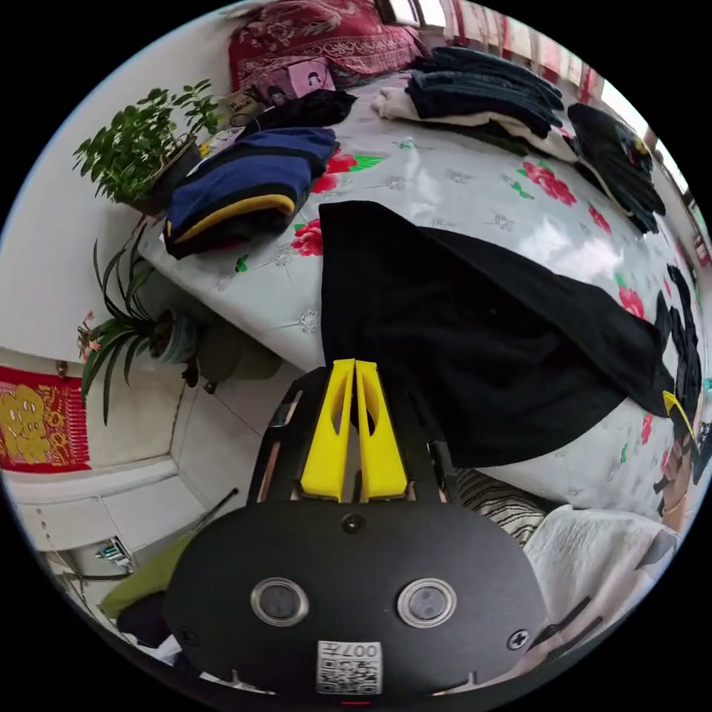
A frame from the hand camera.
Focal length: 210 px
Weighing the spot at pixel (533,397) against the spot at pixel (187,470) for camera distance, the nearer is the spot at pixel (533,397).
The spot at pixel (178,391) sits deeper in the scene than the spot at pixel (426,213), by 46 inches.
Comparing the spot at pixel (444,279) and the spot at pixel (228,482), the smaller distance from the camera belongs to the spot at pixel (444,279).
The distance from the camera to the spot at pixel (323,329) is 11 inches.
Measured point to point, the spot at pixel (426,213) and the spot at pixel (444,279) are 5 inches apart.
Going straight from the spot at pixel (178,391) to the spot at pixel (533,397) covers 89 inches.
